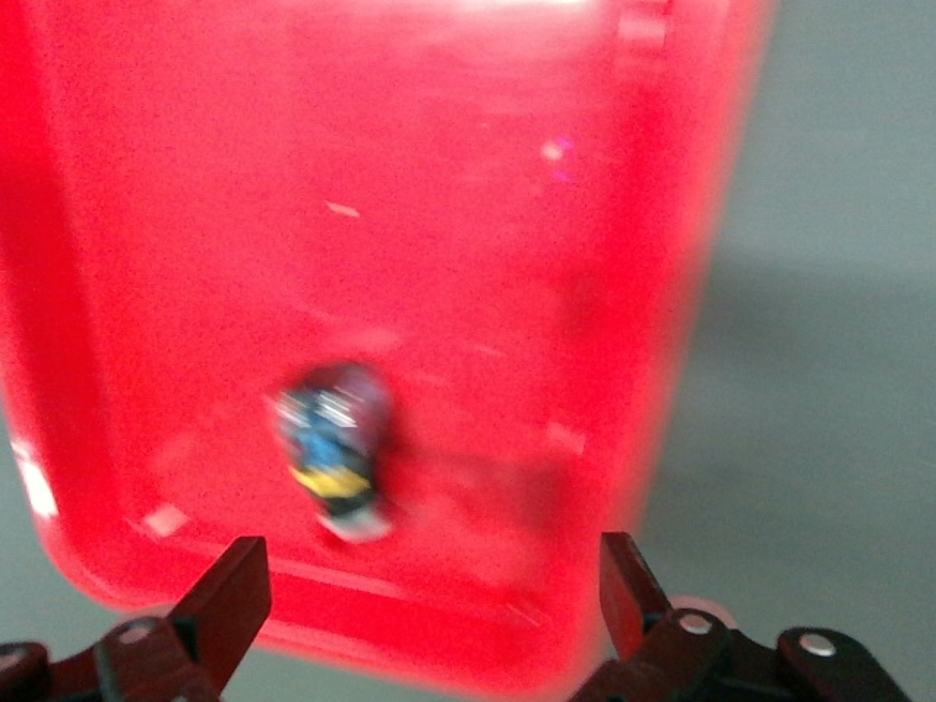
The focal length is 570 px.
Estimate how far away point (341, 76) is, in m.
0.199
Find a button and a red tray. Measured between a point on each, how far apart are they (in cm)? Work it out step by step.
Button: pixel (337, 446), depth ~ 22.7 cm
Red tray: pixel (380, 176), depth ~ 21.0 cm
Offset across the image ~ 10.5 cm
Depth offset = 22.7 - 21.0 = 1.7 cm
Total distance = sqrt(offset across the image**2 + depth offset**2) = sqrt(10.5**2 + 1.7**2) = 10.6 cm
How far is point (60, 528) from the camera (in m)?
0.280
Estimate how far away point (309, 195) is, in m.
0.217
